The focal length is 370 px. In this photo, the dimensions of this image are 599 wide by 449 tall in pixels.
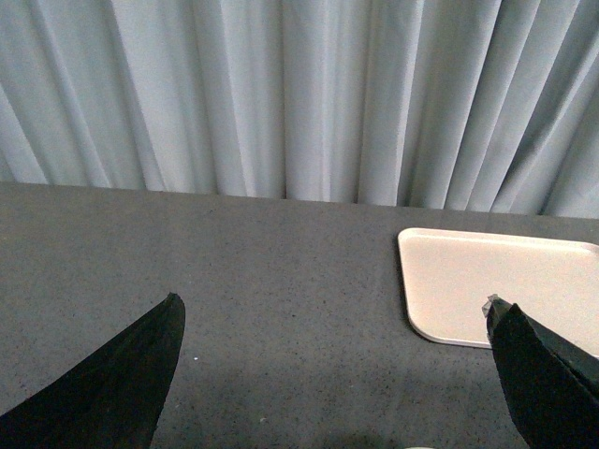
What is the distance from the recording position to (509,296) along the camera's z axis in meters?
0.467

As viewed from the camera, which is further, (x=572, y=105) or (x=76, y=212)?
(x=76, y=212)

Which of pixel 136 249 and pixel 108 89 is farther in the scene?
pixel 108 89

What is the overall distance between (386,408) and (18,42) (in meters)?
0.744

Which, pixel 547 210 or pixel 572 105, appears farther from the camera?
pixel 547 210

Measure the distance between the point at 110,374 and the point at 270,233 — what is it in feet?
1.730

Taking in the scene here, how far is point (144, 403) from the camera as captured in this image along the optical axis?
3.16 inches

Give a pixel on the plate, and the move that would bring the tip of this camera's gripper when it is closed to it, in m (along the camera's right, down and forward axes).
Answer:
[504,290], offset (0.256, 0.056, 0.376)

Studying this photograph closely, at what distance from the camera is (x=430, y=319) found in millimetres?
428

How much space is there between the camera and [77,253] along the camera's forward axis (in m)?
0.541

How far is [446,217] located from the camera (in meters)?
0.649

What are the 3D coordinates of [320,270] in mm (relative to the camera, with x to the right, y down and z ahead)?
(29, 56, 511)

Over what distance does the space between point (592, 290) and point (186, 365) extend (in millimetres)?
510

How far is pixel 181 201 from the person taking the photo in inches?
27.49

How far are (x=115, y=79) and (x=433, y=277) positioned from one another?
1.916 ft

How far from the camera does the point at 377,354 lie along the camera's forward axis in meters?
0.385

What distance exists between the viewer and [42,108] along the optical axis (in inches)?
25.93

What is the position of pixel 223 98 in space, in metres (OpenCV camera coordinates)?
(-0.121, -0.210, 0.595)
